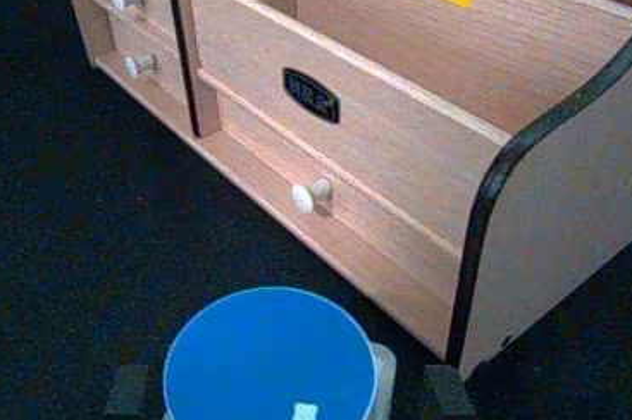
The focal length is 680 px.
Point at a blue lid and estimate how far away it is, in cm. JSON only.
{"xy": [271, 374], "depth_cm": 16.5}
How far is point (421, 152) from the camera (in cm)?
20.1
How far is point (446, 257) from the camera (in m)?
0.22
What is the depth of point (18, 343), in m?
0.25
